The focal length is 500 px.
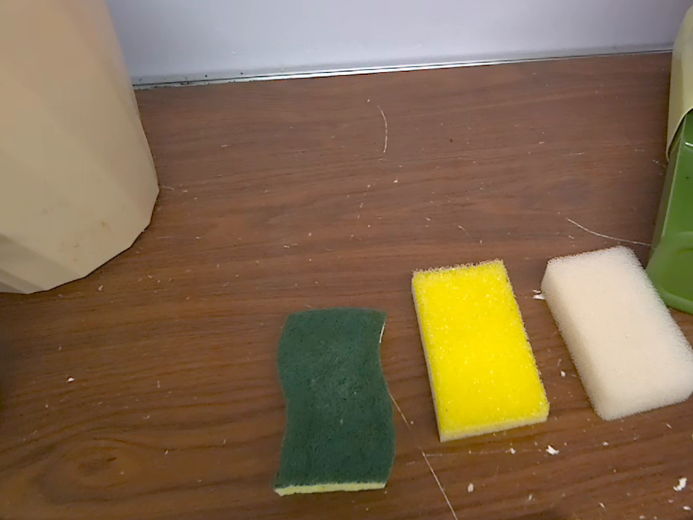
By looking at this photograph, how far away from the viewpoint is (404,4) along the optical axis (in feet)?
1.752

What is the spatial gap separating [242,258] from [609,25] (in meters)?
0.489

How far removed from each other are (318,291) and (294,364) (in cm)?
7.3

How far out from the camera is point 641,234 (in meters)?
0.389

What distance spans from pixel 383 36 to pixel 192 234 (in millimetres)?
294

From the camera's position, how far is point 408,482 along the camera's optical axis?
0.298 m

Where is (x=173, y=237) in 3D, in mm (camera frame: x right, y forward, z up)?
(-131, 437, 16)

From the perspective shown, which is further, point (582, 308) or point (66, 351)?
point (66, 351)

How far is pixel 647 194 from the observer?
413 millimetres

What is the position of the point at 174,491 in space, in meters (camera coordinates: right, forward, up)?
(-0.095, 0.315, -0.125)

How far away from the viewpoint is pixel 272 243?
0.423 meters

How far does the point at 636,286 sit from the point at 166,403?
327 millimetres

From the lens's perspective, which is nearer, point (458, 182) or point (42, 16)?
point (42, 16)

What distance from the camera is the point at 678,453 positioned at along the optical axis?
28.4cm

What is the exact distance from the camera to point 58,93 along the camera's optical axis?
322mm

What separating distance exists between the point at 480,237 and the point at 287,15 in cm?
30.9

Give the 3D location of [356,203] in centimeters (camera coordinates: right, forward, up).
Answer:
(1.3, 44.1, 4.4)

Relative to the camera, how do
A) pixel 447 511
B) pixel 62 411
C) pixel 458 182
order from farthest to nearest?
pixel 458 182 > pixel 62 411 > pixel 447 511

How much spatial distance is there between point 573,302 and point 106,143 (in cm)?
33.0

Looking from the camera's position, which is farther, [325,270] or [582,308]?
[325,270]

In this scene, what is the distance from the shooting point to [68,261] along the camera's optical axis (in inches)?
15.57

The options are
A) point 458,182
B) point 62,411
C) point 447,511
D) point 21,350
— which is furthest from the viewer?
point 458,182

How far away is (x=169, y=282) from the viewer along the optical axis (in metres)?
0.409
